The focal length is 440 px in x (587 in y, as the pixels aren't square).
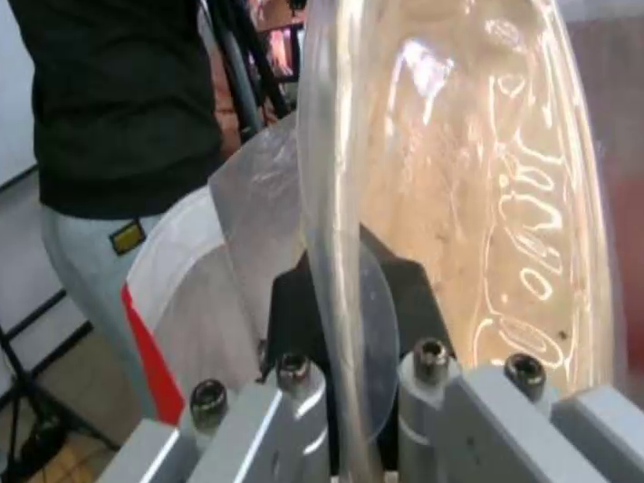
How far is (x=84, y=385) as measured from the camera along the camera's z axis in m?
1.937

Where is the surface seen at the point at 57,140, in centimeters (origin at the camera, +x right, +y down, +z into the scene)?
(-40.3, -11.6, 64.1)

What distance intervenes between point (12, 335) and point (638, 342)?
7.416 feet

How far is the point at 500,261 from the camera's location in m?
0.176

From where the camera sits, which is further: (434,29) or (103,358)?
(103,358)

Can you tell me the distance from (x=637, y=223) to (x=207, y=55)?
636 mm

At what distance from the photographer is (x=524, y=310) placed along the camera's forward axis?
0.171 m

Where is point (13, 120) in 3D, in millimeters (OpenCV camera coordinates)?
(-1266, -373, 1708)

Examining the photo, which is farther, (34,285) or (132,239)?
(34,285)

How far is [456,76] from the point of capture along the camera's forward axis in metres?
0.175

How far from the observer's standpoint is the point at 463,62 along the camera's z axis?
0.574ft

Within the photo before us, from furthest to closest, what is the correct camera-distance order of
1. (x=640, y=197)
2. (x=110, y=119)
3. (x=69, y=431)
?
1. (x=69, y=431)
2. (x=110, y=119)
3. (x=640, y=197)

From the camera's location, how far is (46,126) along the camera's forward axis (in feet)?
2.127

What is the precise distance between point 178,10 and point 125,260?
0.988 feet

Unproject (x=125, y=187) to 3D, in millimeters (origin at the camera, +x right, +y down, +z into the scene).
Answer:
(-293, -61, 635)

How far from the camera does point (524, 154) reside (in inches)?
6.97

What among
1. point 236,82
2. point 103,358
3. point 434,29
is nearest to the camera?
point 434,29

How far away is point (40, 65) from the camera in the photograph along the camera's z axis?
619mm

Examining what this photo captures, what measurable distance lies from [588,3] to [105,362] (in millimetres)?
2179

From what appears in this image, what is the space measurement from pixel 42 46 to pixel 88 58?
0.072 meters

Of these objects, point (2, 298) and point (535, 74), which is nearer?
point (535, 74)

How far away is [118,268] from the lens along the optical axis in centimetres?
64.4

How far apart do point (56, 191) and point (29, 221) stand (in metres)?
1.498
